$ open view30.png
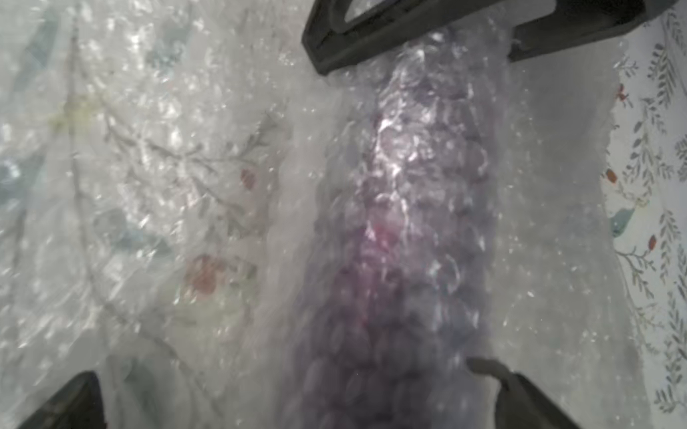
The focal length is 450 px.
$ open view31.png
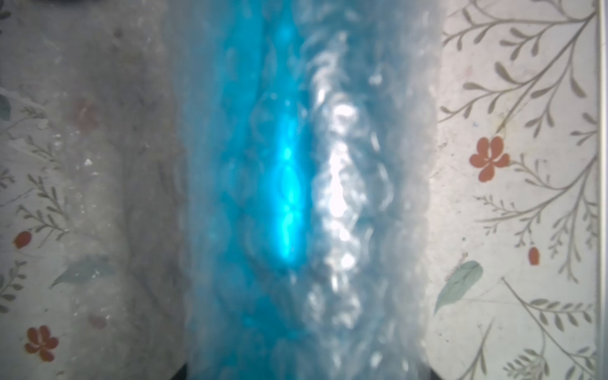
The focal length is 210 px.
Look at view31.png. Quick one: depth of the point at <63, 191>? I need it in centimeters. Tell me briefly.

The camera is 9.9cm from the point at <63, 191>.

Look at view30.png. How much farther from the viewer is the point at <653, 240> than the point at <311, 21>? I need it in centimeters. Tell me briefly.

It's 15.3cm farther away.

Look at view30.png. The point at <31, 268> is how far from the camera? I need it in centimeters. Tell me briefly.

Looks like 12.3cm.

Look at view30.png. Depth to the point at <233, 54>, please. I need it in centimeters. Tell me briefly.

14.9cm from the camera.

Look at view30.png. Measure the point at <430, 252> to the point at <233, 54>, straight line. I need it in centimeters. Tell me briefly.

Roughly 9.0cm.

